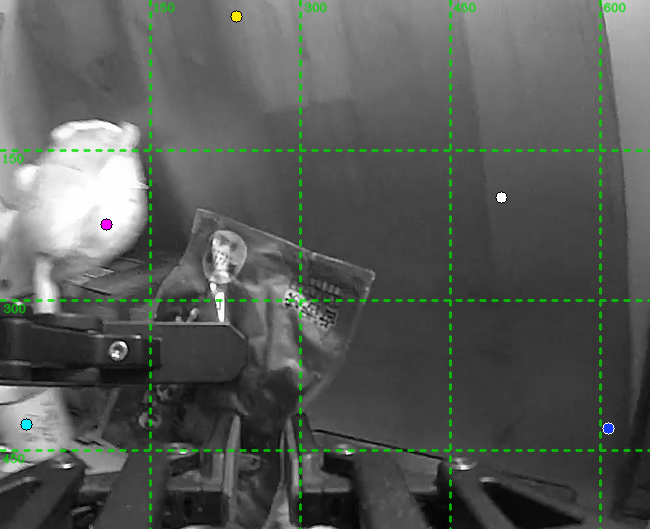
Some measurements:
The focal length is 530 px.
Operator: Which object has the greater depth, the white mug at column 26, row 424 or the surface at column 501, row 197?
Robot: the white mug at column 26, row 424
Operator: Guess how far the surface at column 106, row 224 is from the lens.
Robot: ~46.7 cm
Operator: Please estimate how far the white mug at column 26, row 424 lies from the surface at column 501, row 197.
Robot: ~51.9 cm
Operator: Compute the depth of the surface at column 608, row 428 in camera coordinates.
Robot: ~34.2 cm
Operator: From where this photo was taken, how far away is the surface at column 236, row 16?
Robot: ~39.4 cm
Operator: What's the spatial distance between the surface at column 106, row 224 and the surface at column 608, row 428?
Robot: ~46.3 cm
